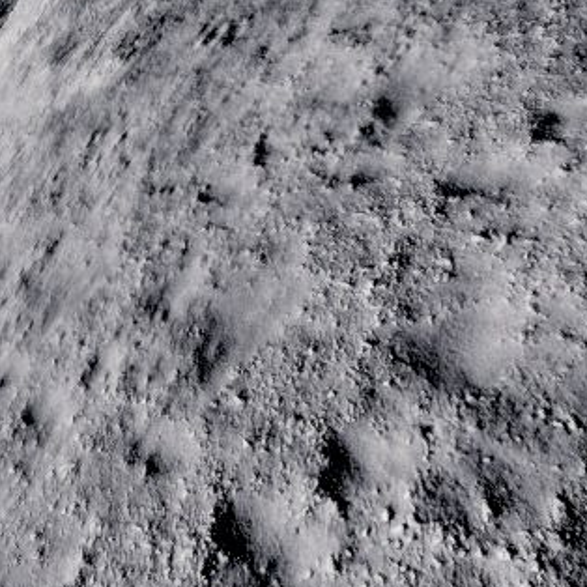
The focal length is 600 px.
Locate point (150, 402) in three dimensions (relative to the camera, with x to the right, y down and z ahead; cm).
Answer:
(-160, 122, 640)

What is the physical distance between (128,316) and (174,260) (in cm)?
105

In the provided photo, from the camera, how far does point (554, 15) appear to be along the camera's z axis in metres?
7.93

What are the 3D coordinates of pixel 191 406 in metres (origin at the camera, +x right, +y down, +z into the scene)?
(-1.07, 1.19, 6.03)

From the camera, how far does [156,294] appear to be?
26.3 ft

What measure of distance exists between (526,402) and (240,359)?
9.43 ft

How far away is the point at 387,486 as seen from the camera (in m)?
4.35

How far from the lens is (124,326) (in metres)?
7.85

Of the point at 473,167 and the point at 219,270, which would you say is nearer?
the point at 473,167

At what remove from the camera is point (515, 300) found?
5.07 metres

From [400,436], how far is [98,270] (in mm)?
6470

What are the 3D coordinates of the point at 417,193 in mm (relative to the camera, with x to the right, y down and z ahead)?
(1289, -1018, 6740)

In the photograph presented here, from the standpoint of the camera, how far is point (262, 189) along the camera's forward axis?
28.0 feet

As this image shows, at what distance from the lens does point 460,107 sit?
7.52 metres

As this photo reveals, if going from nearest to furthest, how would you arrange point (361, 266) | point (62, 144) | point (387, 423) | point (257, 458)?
point (387, 423), point (257, 458), point (361, 266), point (62, 144)

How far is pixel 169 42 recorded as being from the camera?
17019 mm

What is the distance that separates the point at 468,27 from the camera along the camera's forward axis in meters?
8.83

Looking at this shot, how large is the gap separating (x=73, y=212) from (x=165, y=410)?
23.4ft

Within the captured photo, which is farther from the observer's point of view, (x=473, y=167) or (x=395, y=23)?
(x=395, y=23)

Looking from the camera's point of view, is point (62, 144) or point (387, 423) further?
point (62, 144)

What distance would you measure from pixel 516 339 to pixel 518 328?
0.36 ft

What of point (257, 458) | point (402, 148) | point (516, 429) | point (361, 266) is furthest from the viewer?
point (402, 148)

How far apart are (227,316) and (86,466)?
228 cm
